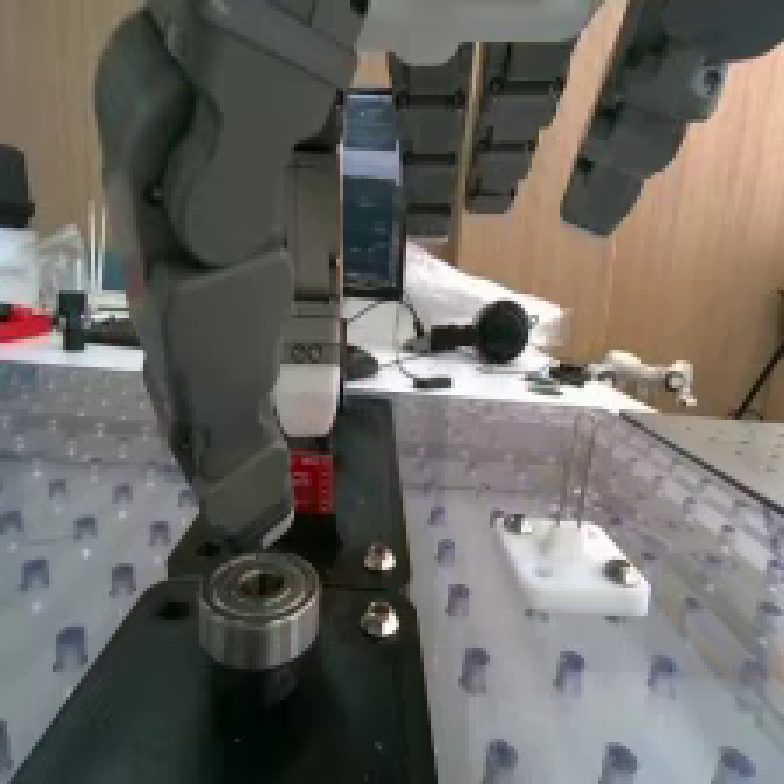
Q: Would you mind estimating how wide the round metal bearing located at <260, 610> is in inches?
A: 0.8 inches
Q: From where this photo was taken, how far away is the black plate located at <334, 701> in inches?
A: 3.7 inches
